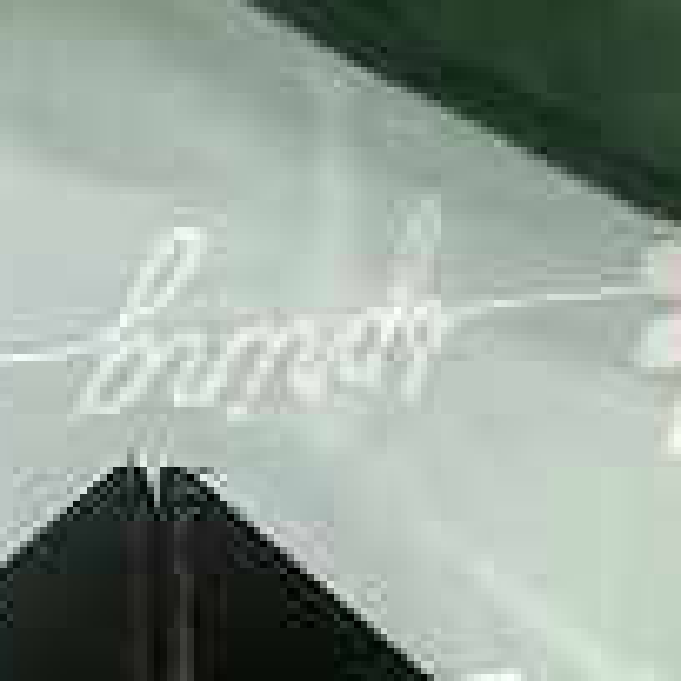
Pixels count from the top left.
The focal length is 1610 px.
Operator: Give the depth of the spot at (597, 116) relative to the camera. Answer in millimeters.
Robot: Roughly 389 mm
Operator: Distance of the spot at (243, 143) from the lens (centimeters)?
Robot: Roughly 32.5 cm
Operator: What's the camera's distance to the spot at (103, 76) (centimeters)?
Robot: Roughly 30.3 cm
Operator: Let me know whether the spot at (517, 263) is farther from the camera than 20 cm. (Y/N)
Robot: Y
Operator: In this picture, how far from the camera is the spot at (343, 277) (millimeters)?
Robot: Roughly 347 mm
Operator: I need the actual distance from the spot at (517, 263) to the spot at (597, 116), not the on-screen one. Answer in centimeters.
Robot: Roughly 4.2 cm
